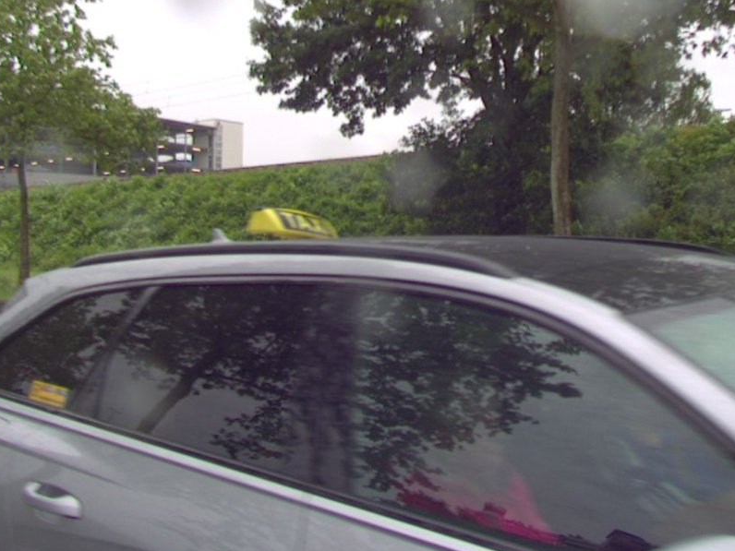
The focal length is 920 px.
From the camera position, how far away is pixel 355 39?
23511 millimetres

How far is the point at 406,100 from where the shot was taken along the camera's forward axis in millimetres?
23022

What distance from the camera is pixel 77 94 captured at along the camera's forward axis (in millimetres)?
26075

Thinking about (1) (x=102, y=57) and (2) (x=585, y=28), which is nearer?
(2) (x=585, y=28)

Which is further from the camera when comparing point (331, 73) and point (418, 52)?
point (331, 73)

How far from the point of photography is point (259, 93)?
28.9 meters

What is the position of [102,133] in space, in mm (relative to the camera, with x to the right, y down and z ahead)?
(-7761, -4048, 26802)

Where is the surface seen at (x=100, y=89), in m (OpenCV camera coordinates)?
(-7.38, -5.00, 25.27)

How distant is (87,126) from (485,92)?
11012 mm

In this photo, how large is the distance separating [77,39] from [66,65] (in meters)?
0.84

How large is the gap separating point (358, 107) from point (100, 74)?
821 cm

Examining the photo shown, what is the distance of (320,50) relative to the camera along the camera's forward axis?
25.4 m

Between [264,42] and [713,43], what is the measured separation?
15.7 m

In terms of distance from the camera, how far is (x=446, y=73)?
2396 cm

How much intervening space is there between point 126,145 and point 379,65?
953cm

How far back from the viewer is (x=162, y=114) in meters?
29.2

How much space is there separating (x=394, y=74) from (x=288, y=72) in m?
4.33

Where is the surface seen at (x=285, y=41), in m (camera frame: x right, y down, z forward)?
(-2.16, -5.97, 23.95)

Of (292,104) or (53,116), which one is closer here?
(53,116)

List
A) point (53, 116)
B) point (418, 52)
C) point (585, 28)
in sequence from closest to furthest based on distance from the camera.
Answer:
1. point (585, 28)
2. point (418, 52)
3. point (53, 116)

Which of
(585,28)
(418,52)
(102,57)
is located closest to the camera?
(585,28)

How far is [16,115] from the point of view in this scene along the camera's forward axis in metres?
27.2

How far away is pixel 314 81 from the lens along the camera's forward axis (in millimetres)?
28417
